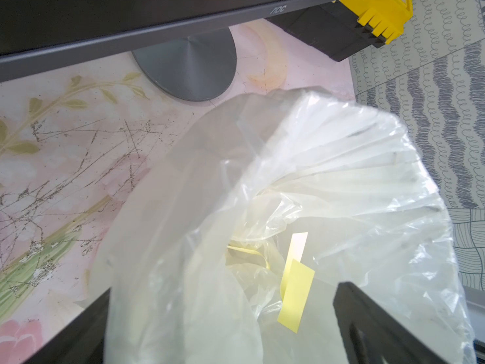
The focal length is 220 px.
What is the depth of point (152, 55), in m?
0.35
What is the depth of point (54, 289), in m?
0.27
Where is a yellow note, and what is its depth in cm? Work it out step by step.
Position in the image: (300, 276)
Edge pixels: (284, 325), (302, 264)
Span in the image = sqrt((302 - 284)**2 + (325 - 264)**2) = 64 px
Real span ~ 5.8 cm
Depth = focal length * real span / span in the image = 220 * 5.8 / 64 = 19.9 cm
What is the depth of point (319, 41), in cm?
51.5
